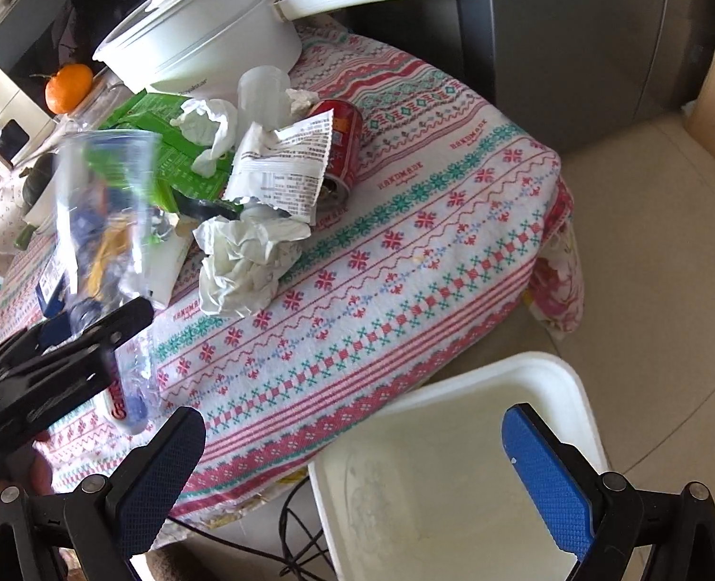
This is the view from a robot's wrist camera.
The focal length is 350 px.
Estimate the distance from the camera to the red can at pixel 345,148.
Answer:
Roughly 25 cm
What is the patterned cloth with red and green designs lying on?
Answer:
The patterned cloth is spread over a table.
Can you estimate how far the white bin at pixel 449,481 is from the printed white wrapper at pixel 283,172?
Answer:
Roughly 37 cm
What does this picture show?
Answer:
A robot's gripper with blue pads is in front of a cloth-covered table cluttered with crumpled paper, packaging, a can and other items, with a pale open bin on the floor beside it.
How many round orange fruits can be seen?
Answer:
There is one round orange fruit.
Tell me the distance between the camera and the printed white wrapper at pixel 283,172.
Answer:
Roughly 23 cm
